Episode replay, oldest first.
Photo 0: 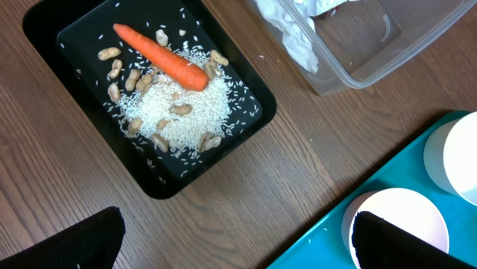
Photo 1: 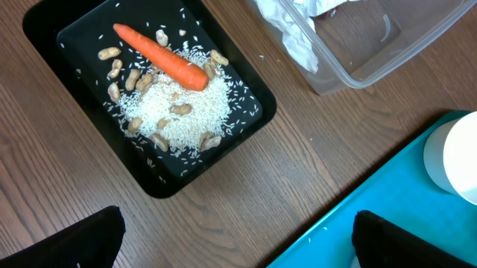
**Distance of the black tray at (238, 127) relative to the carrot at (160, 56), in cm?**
12.9 cm

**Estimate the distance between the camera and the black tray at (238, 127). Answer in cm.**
32.0 cm

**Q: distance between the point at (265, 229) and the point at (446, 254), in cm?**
27.4 cm

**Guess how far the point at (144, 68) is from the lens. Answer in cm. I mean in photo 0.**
31.0 cm

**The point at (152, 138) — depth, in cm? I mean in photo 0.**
30.8 cm

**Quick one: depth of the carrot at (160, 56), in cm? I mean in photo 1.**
28.8 cm

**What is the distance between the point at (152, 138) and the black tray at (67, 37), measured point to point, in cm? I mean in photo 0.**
17.3 cm

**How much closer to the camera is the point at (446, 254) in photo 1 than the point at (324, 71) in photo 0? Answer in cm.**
21.9 cm

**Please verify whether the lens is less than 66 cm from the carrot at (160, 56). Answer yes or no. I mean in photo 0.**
yes

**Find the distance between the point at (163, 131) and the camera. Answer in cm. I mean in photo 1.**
30.8 cm

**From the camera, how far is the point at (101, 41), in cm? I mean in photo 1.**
31.3 cm

